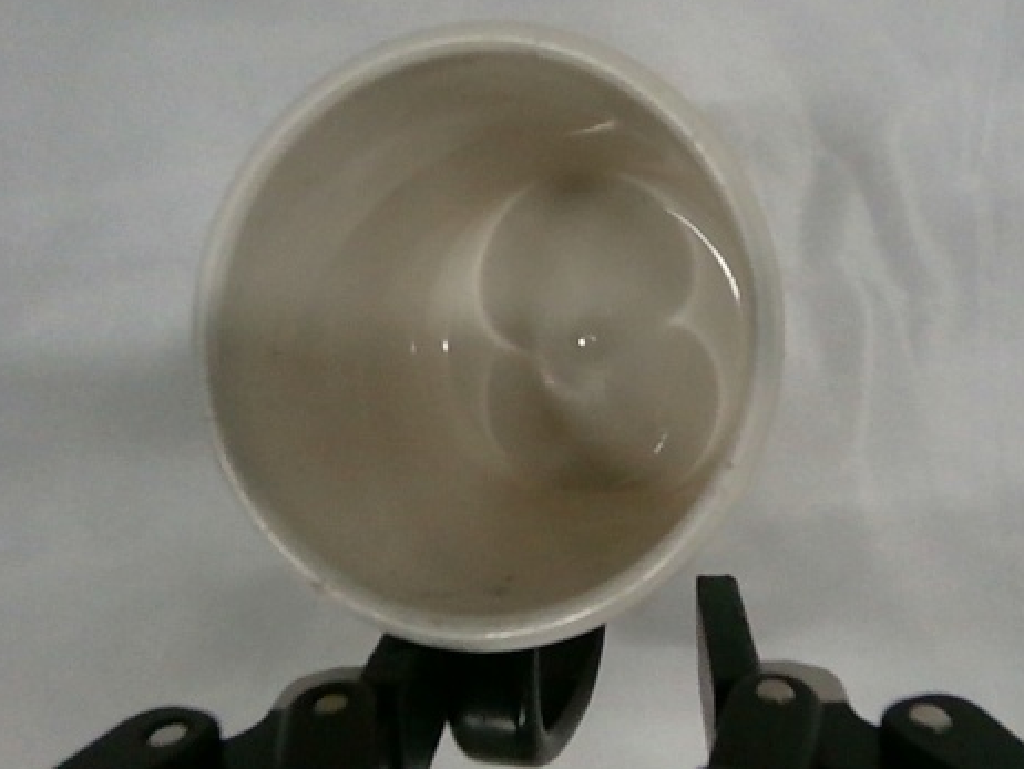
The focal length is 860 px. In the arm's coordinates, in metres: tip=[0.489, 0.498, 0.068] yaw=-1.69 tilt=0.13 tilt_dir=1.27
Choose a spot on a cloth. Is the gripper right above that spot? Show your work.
Cloth: pixel (1002, 25)
Going straight down, the gripper lands at: (573, 619)
Gap right in the image: about 0.093 m
Gap up in the image: about 0.120 m
Image right, in the arm's axes = (cos(yaw), sin(yaw)) = (cos(-1.69), sin(-1.69)) = (-0.119, -0.993)
Image up, in the arm's axes = (-sin(yaw), cos(yaw)) = (0.993, -0.119)
Move = gap right * image right + gap up * image up = 0.093 * (-0.119, -0.993) + 0.120 * (0.993, -0.119) = (0.108, -0.107) m
New position = tip + move = (0.489, 0.498) + (0.108, -0.107) = (0.597, 0.391) m
Length of the move = sqrt(0.108^2 + (-0.107)^2) = 0.152 m
Lined up (within 0.02 m)? 0.152 >= 0.02, so no
